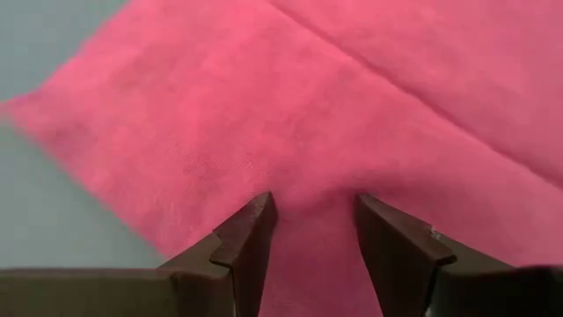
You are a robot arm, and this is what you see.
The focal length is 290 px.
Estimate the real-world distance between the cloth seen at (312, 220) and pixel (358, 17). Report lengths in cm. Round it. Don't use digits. nine centimetres
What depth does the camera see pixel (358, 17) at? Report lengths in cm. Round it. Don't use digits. thirteen centimetres
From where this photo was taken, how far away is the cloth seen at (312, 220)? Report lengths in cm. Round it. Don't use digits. eleven centimetres
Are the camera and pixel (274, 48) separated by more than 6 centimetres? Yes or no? yes
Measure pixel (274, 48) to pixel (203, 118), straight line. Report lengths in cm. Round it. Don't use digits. four centimetres
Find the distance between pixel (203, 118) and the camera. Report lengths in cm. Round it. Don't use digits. twelve centimetres
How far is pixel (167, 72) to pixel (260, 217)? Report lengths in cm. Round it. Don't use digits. eight centimetres
